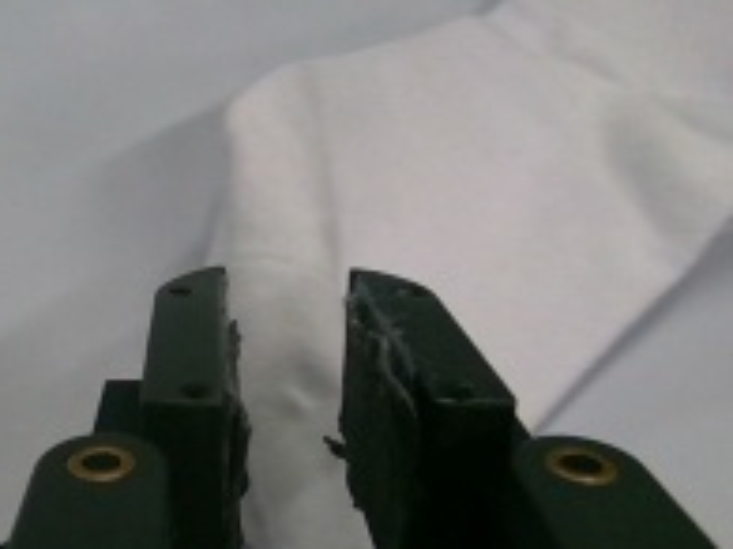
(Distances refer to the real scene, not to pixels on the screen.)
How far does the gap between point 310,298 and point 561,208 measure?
8.4 centimetres

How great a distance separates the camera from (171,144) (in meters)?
0.165

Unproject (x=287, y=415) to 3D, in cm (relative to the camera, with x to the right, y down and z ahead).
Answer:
(-1.2, 2.1, 12.2)

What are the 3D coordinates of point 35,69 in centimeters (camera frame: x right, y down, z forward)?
(-6.8, -4.3, 16.1)

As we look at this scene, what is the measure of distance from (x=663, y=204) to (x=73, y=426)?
153 millimetres

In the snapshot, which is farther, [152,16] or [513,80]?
[513,80]

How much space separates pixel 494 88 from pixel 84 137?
0.108 metres

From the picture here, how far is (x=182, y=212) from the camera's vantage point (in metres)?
0.156

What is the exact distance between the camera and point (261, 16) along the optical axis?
202mm

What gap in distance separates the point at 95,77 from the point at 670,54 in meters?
0.170

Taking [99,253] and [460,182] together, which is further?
[460,182]

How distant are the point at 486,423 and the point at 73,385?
0.248 feet

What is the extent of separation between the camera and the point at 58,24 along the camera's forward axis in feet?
0.562

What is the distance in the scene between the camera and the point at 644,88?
9.79 inches

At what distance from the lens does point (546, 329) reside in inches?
7.01

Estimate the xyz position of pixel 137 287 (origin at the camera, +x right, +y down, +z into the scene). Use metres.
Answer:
(-0.041, 0.002, 0.142)

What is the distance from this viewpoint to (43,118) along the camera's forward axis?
0.507 ft

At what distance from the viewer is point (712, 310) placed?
0.207 meters

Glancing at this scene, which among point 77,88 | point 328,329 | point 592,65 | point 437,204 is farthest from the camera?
point 592,65

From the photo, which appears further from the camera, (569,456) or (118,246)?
(118,246)

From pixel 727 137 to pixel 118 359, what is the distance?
181 mm

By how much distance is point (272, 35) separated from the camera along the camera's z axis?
0.655ft

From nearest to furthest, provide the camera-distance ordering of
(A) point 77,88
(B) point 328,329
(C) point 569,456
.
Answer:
(C) point 569,456, (B) point 328,329, (A) point 77,88
